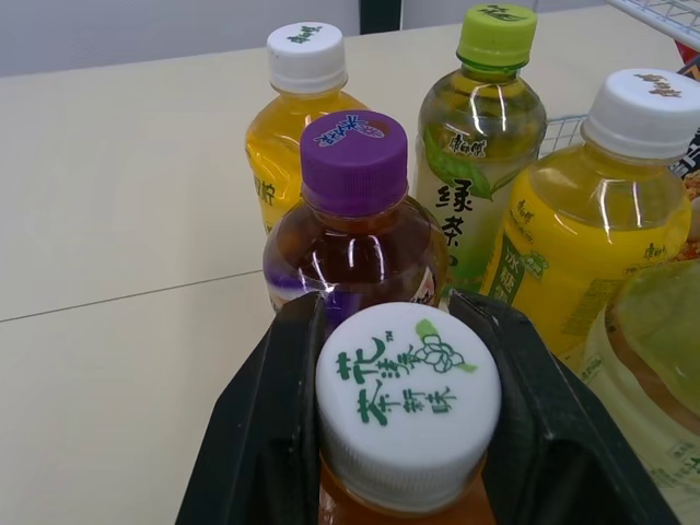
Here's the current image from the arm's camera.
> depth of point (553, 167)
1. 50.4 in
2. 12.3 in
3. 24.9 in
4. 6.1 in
4.
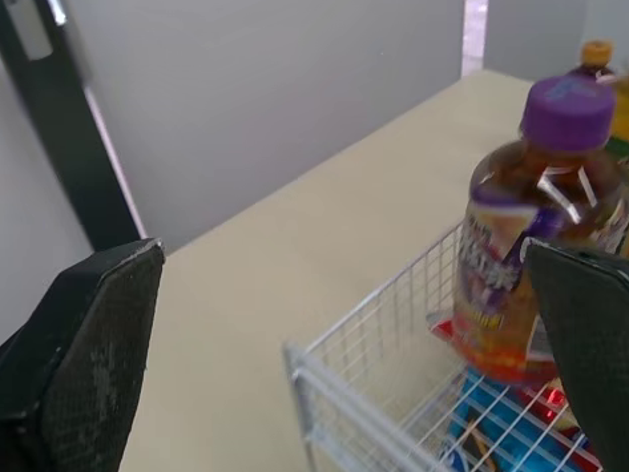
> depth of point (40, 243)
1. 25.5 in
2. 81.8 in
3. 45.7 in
1.
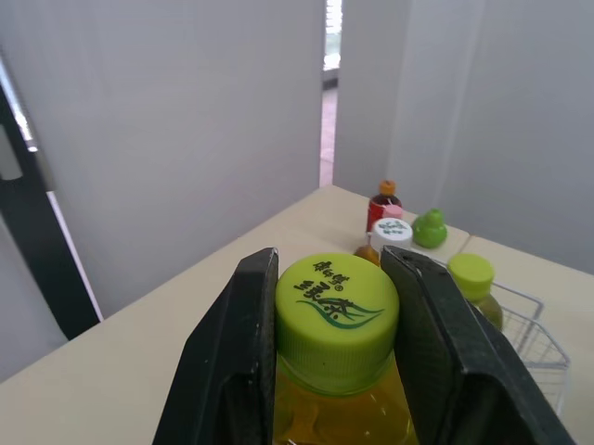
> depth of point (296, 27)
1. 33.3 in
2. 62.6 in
1.
